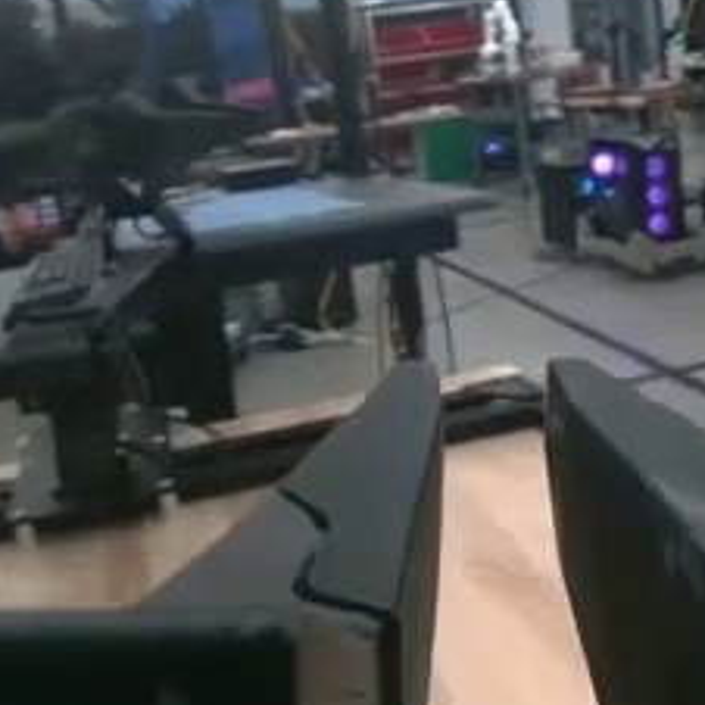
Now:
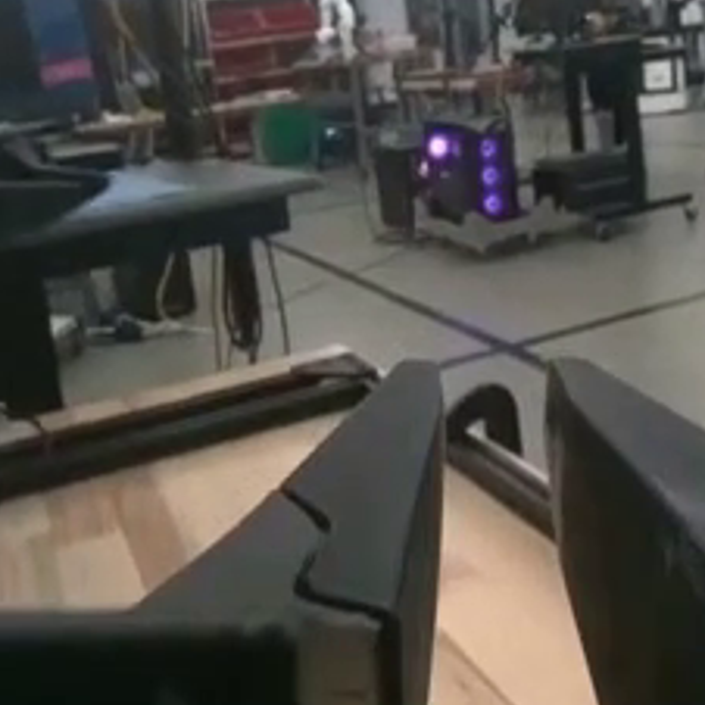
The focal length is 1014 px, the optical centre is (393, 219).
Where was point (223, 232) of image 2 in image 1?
[393, 249]
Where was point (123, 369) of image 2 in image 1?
[291, 377]
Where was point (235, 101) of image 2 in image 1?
[398, 116]
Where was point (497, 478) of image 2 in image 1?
hidden
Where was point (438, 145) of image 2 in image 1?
[602, 162]
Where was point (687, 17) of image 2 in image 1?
out of view
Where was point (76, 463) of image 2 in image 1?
[250, 469]
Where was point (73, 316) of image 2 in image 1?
[239, 323]
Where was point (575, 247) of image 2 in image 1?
out of view
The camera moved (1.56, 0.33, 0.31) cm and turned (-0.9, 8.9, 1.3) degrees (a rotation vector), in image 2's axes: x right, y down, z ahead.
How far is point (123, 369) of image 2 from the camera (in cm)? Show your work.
Match in image 1: (291, 377)
Lens distortion: small
Without the rotation = (291, 377) rotated by (0.9, -8.9, -1.3) degrees = (132, 369)
Disparity in x = 132 − 123 = 9 px, too small to triangulate
Estimated depth ≈ 339.9 cm
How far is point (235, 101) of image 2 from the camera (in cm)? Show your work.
Match in image 1: (398, 116)
Lens distortion: small
Without the rotation = (398, 116) rotated by (0.9, -8.9, -1.3) degrees = (237, 100)
Disparity in x = 237 − 235 = 2 px, too small to triangulate
Estimated depth ≈ 524.7 cm
